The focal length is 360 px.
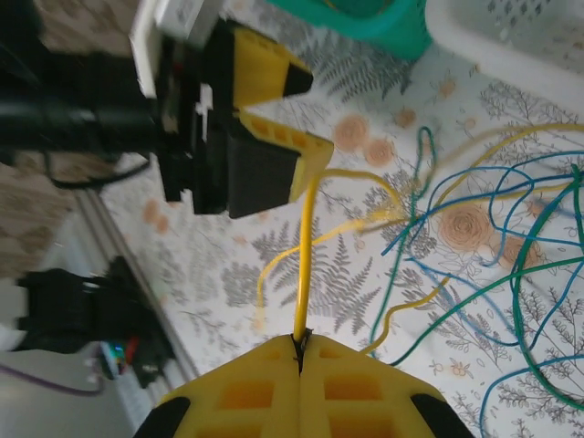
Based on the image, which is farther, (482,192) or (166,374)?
(166,374)

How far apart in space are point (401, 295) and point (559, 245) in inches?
4.74

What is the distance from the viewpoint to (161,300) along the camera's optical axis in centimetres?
47.8

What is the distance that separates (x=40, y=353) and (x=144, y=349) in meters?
0.257

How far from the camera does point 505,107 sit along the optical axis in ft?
0.943

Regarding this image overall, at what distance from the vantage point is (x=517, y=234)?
0.265 metres

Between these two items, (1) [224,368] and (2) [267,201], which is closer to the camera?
(1) [224,368]

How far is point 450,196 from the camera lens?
0.298 meters

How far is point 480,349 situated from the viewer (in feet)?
0.865

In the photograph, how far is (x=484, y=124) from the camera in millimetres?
294

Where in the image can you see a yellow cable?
[306, 265]

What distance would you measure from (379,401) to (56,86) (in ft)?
0.684

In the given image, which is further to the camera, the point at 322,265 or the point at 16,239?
the point at 16,239

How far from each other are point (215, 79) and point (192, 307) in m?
0.296

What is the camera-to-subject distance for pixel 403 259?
309mm

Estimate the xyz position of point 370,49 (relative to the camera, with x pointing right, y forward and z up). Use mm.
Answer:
(79, 372, 177)

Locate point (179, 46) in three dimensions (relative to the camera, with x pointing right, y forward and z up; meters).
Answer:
(-0.057, 0.174, 0.085)

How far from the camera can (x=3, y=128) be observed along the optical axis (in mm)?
180
